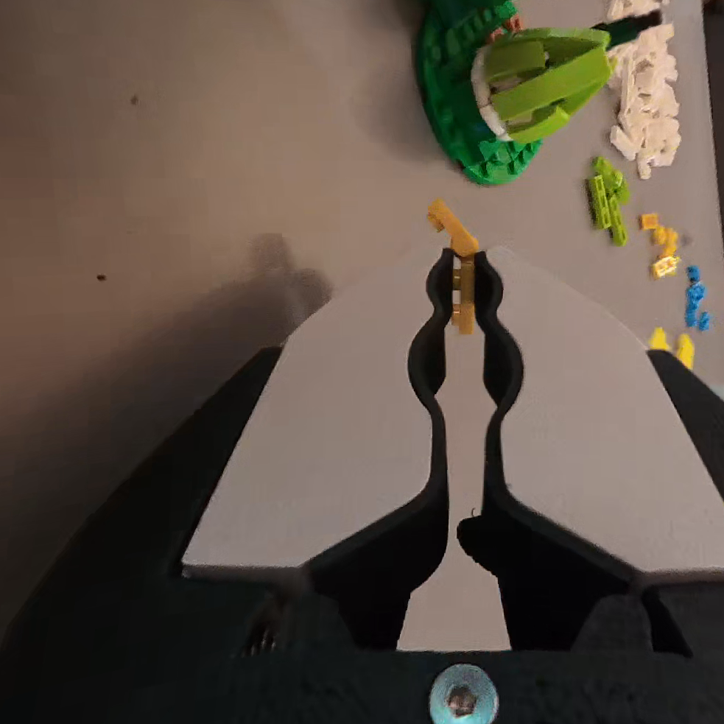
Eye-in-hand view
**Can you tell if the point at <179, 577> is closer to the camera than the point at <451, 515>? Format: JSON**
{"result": true}

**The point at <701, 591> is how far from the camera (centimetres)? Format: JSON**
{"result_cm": 6.0}

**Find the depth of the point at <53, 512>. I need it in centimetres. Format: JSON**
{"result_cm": 11.1}

